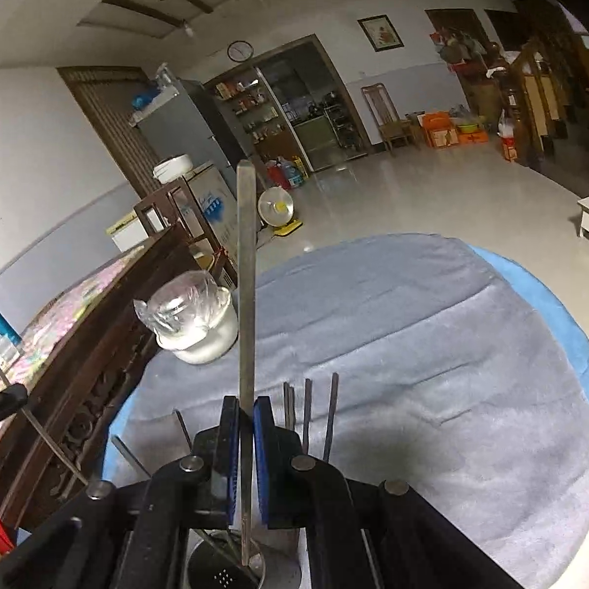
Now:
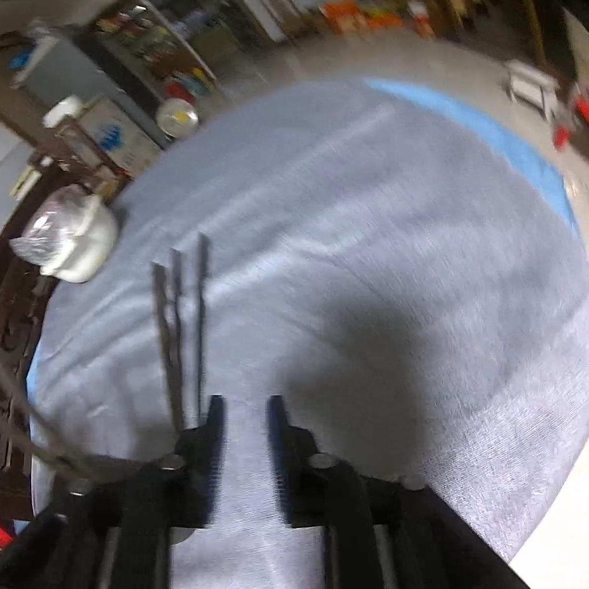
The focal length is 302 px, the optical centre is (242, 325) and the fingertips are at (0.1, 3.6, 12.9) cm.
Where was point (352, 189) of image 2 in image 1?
[455, 369]
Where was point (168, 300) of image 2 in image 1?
[297, 421]
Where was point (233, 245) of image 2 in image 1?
[358, 390]
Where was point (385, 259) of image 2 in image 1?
[469, 431]
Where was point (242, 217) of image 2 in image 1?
[369, 369]
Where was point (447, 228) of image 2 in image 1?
[514, 413]
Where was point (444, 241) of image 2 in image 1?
[509, 423]
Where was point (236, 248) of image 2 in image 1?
[361, 394]
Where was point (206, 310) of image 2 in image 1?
[332, 440]
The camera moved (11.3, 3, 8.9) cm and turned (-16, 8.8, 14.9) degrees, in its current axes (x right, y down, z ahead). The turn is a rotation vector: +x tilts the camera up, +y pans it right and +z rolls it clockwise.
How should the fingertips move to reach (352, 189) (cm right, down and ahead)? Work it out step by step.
Match in image 1: (455, 369)
Lens distortion: too large to triangulate
Depth ~ 26.9 cm
Right of the camera ~ 11.1 cm
Down from the camera ~ -13.8 cm
From the fingertips = (right, down, depth) - fingertips = (11.1, -13.8, 26.9) - (0.1, 3.6, 12.9) = (11.0, -17.4, 14.0) cm
If I closed now, would that point be between the fingertips? no
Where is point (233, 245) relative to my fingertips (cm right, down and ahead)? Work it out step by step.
Match in image 1: (358, 390)
Lens distortion: too large to triangulate
Depth ~ 32.7 cm
Right of the camera ~ -1.1 cm
Down from the camera ~ -8.8 cm
From the fingertips = (right, down, depth) - fingertips = (-1.1, -8.8, 32.7) - (0.1, 3.6, 12.9) = (-1.2, -12.4, 19.8) cm
If I closed now, would that point be between the fingertips? no
